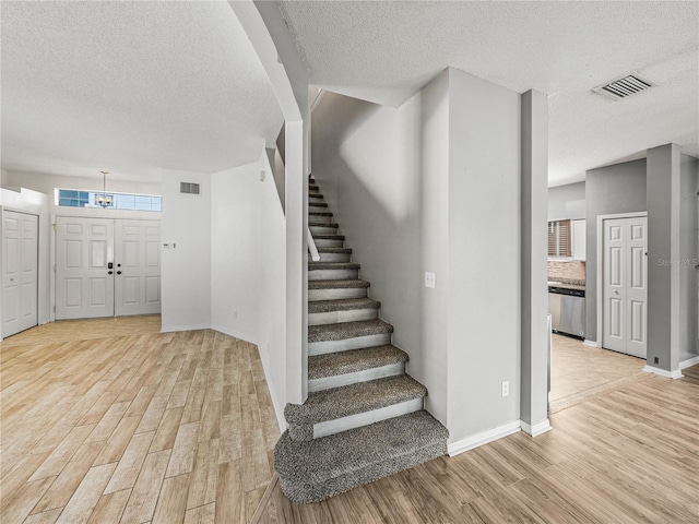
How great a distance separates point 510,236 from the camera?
242 centimetres

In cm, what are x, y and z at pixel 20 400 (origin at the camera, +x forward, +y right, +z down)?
(291, -315, 132)

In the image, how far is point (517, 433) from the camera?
244cm

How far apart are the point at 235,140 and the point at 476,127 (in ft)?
9.90

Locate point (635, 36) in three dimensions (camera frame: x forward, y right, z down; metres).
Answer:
(1.80, 1.69, -1.33)

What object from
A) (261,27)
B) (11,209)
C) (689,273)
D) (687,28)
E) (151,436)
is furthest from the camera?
(11,209)

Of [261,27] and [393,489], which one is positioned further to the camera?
[393,489]

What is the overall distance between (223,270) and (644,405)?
577cm

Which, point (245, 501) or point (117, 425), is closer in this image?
point (245, 501)

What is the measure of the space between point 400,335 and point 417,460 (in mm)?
958

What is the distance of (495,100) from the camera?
7.64 ft

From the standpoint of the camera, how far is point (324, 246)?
4023 mm

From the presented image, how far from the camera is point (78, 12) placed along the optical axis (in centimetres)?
181

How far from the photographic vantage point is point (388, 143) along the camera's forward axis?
9.74 feet

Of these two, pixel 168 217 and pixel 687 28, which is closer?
pixel 687 28

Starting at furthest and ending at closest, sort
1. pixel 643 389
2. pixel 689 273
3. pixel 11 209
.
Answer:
pixel 11 209 → pixel 689 273 → pixel 643 389

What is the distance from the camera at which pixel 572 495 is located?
1.83 m

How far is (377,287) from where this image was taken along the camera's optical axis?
3170 mm

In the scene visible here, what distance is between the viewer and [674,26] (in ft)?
5.66

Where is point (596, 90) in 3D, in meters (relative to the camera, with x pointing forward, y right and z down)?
(2.42, 1.96, -1.37)

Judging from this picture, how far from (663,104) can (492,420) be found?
310 centimetres

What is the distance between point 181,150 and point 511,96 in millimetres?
4156

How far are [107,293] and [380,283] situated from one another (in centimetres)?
650
